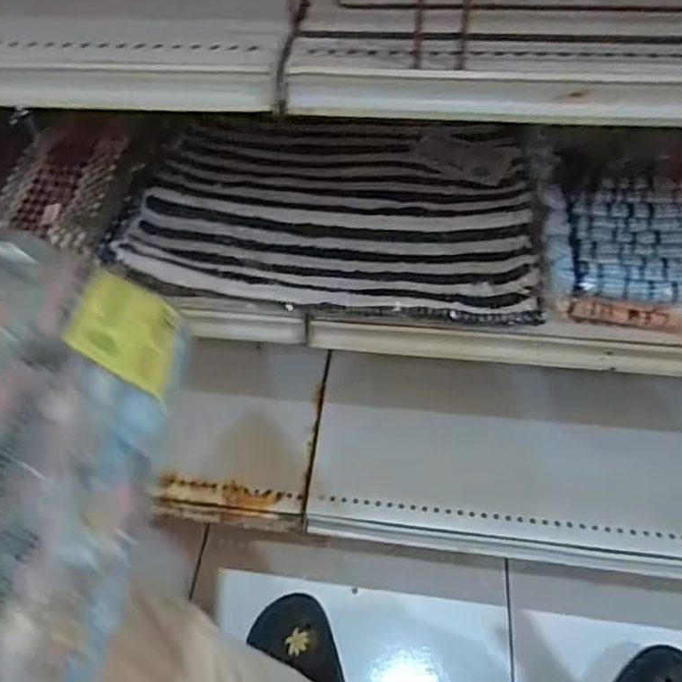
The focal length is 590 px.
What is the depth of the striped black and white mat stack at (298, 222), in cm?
60.3
